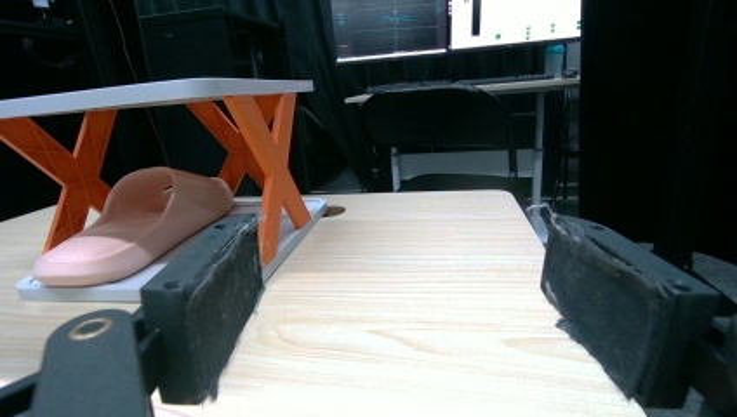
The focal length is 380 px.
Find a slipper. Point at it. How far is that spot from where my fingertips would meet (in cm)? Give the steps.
Where the fingertips would meet: pixel (397, 230), depth ≈ 11.2 cm
Slipper: pixel (131, 231), depth ≈ 37.6 cm
Ahead = object depth - fingertip depth = 37.6 - 11.2 = 26.4 cm
Right of the fingertips ≈ -24.5 cm
Down from the fingertips ≈ 1.7 cm
Total distance = √(ahead² + right² + down²) = √(26.4² + (-24.5)² + 1.7²) = 36.1 cm
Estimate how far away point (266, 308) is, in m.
0.297
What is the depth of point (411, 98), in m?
1.024
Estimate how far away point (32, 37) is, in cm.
130.6
